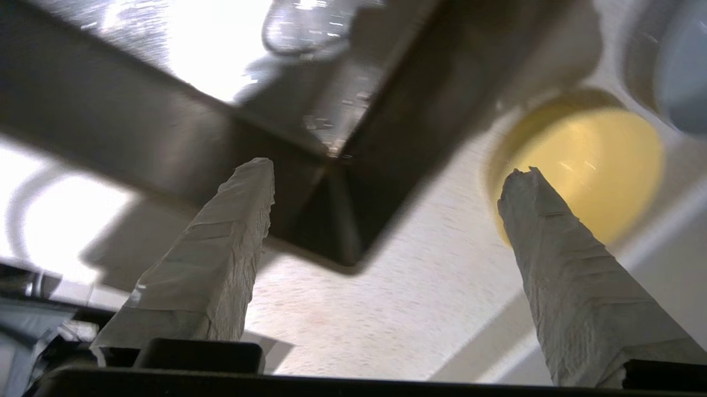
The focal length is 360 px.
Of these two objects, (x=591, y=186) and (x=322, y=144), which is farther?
(x=322, y=144)

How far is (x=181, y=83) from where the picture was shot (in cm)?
42.0

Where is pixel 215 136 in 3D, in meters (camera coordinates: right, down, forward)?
(-0.154, -0.070, 0.389)

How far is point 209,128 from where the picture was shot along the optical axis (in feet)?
1.290

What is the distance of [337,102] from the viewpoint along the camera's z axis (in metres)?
0.454

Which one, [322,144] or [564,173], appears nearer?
[564,173]

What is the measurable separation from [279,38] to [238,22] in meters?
0.049

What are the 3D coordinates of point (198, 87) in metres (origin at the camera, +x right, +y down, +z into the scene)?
(-0.189, -0.134, 0.423)

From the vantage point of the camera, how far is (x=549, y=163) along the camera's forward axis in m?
0.307

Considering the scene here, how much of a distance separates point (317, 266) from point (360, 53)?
0.881ft

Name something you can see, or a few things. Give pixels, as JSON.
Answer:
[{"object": "counter", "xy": [386, 298]}, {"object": "pale blue dish", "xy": [685, 66]}, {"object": "yellow dish", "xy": [602, 149]}]

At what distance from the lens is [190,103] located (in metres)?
0.412

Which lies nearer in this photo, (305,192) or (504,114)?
(504,114)

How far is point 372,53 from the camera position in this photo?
435mm

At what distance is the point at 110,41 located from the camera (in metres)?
0.393

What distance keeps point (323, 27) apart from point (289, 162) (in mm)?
165

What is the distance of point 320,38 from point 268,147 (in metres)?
0.144

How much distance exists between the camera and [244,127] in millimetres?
436
